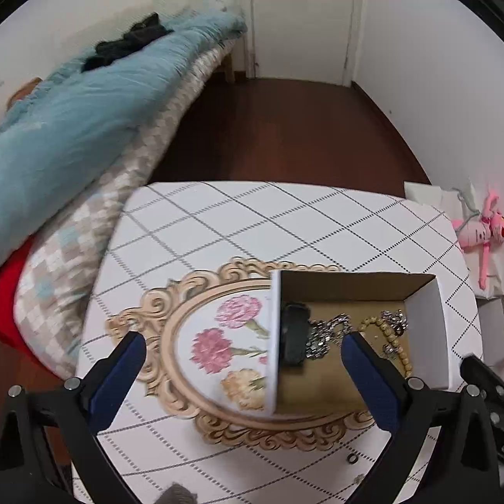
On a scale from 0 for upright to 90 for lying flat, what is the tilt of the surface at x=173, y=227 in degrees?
90 degrees.
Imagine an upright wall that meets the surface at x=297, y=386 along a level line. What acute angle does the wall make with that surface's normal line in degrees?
2 degrees.
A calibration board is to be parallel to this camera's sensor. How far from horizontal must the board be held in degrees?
30 degrees.
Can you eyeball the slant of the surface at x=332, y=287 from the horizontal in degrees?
87 degrees.
